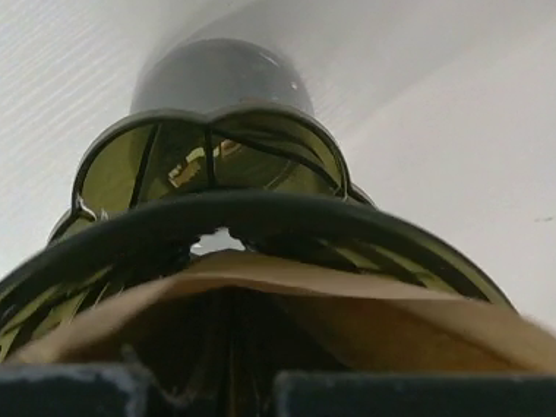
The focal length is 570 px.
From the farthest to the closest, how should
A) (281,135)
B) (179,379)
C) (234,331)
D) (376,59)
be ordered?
(376,59)
(281,135)
(234,331)
(179,379)

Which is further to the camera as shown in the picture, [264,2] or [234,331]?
[264,2]

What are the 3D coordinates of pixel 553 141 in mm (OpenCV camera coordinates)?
(143, -35, 309)

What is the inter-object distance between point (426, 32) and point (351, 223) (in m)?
0.221

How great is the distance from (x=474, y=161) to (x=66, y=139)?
0.686 ft

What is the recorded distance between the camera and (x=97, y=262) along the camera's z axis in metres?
0.078

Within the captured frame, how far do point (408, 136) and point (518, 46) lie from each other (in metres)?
0.067

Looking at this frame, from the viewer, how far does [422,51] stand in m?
0.279

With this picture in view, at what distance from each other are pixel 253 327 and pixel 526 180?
26.2cm

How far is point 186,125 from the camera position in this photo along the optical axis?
13.5 centimetres

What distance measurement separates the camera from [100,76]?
0.263m

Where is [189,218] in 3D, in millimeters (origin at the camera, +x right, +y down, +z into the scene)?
(-12, 1, 75)

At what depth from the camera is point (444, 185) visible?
0.311m

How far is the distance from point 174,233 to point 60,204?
0.763 ft

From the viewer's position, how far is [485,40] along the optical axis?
0.281 m

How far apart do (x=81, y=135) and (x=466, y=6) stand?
0.193m

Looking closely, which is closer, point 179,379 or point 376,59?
point 179,379

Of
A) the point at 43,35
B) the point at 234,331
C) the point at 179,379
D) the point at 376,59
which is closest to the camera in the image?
the point at 179,379

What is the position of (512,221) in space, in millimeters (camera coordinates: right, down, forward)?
(128, 7, 327)

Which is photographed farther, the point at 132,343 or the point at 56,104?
the point at 56,104

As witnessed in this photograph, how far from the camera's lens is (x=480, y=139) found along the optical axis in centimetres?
30.3

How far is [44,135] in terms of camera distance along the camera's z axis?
271mm

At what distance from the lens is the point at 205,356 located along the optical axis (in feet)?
0.272
